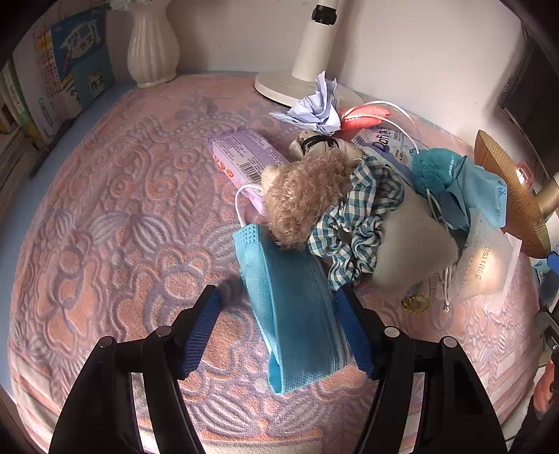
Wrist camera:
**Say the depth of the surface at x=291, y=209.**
0.098 m or so.

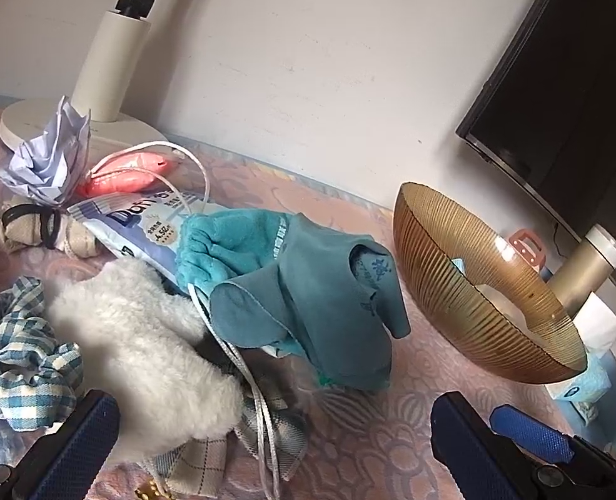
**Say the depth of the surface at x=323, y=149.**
0.483 m or so.

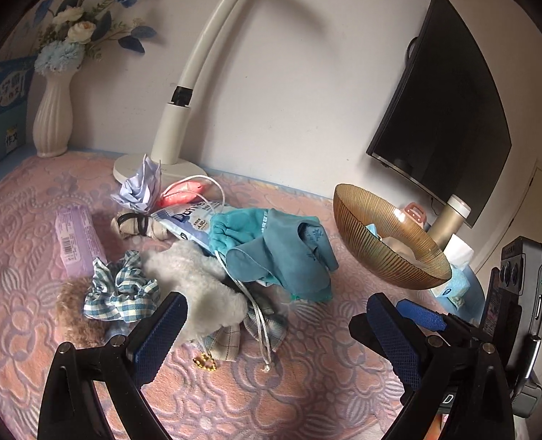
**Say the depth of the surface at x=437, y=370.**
0.042 m or so.

